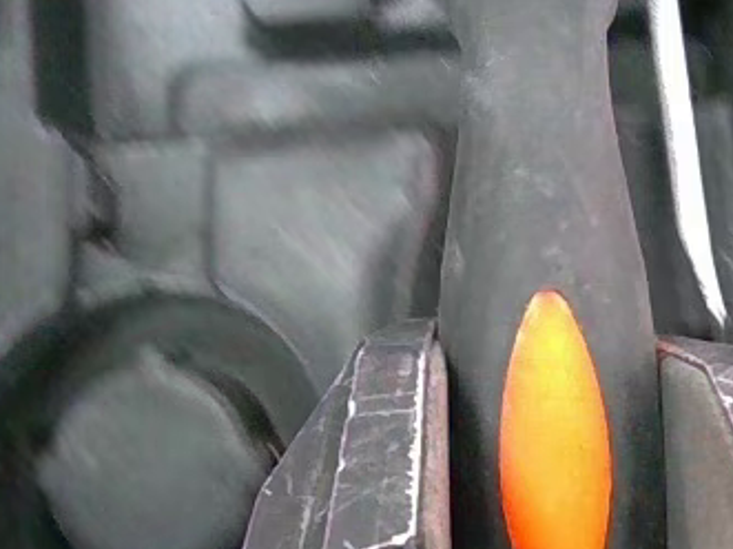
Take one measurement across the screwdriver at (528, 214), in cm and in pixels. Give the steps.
Real span ≈ 1.9 cm
Opposite edges: (451, 220), (630, 208)
Span in pixels = √((630 − 451)² + (220 − 208)²) = 179 px
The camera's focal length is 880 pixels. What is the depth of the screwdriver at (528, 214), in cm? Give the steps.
Distance = focal length × real span ÷ span in pixels = 880 × 1.9 ÷ 179 = 9.3 cm
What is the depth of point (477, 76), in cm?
9.4
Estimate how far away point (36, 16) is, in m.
0.14
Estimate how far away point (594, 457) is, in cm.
8.4
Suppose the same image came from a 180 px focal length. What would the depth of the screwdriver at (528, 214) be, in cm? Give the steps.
Distance = focal length × real span ÷ span in pixels = 180 × 1.9 ÷ 179 = 1.9 cm
